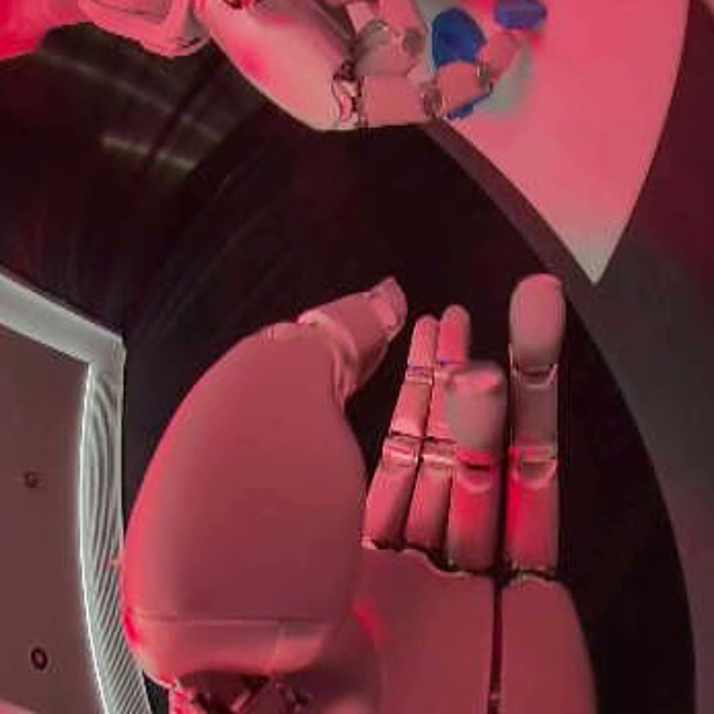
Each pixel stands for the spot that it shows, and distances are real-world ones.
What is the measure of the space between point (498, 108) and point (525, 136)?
2.8 cm

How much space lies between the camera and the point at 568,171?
13.5 cm

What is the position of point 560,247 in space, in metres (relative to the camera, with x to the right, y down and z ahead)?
(0.167, -0.075, 0.189)

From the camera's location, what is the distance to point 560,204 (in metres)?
0.160

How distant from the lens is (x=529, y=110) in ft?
0.446

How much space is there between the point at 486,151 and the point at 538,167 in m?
0.066

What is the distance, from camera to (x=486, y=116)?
18.3 cm

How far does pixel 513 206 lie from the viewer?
0.758ft

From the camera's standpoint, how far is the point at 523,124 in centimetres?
15.0

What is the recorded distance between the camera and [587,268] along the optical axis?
0.537ft

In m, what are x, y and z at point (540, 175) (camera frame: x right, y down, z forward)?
(0.135, -0.109, 0.166)

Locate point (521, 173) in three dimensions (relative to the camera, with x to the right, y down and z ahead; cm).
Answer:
(13.2, -12.0, 18.6)

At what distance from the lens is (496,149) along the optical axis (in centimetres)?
19.9

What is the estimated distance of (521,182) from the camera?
193mm
